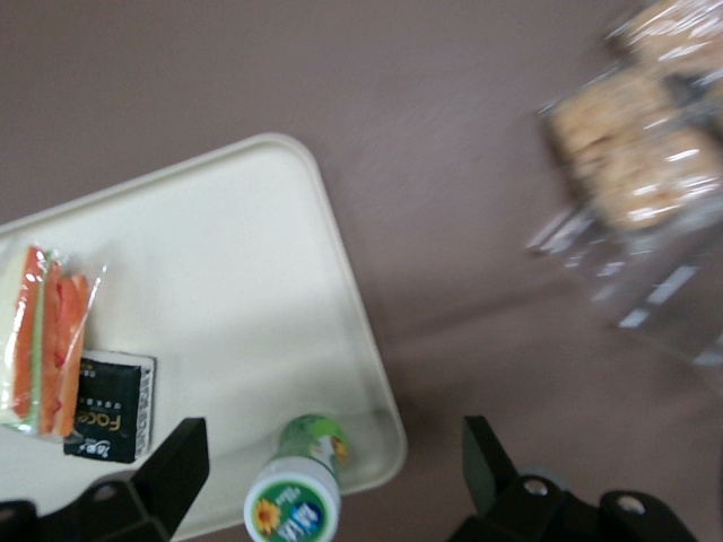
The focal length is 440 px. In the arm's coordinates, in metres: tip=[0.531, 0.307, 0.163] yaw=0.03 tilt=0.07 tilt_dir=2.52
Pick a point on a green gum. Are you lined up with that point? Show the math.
Green gum: at (296, 497)
Spot straight below the gripper: (367, 325)
Error right in the picture ≈ -0.036 m
Error up in the picture ≈ -0.080 m
Picture right, in the arm's axes = (cos(yaw), sin(yaw)) = (cos(0.03), sin(0.03)) = (1.000, 0.030)
Picture up, in the arm's axes = (-sin(yaw), cos(yaw)) = (-0.030, 1.000)
Move = error right × picture right + error up × picture up = -0.036 × (1.000, 0.030) + (-0.080) × (-0.030, 1.000) = (-0.034, -0.081) m
New position = tip + move = (0.531, 0.307) + (-0.034, -0.081) = (0.497, 0.226) m
Length of the move = √((-0.034)² + (-0.081)²) = 0.088 m
Lined up (within 0.02 m)? 0.088 ≥ 0.02, so no
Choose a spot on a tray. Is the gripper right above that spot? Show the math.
Tray: at (226, 260)
Spot straight below the gripper: (367, 325)
Error right in the picture ≈ -0.104 m
Error up in the picture ≈ 0.050 m
Picture right, in the arm's axes = (cos(yaw), sin(yaw)) = (cos(0.03), sin(0.03)) = (1.000, 0.030)
Picture up, in the arm's axes = (-sin(yaw), cos(yaw)) = (-0.030, 1.000)
Move = error right × picture right + error up × picture up = -0.104 × (1.000, 0.030) + 0.050 × (-0.030, 1.000) = (-0.105, 0.047) m
New position = tip + move = (0.531, 0.307) + (-0.105, 0.047) = (0.426, 0.354) m
Length of the move = √((-0.105)² + 0.047²) = 0.115 m
Lined up (within 0.02 m)? 0.115 ≥ 0.02, so no
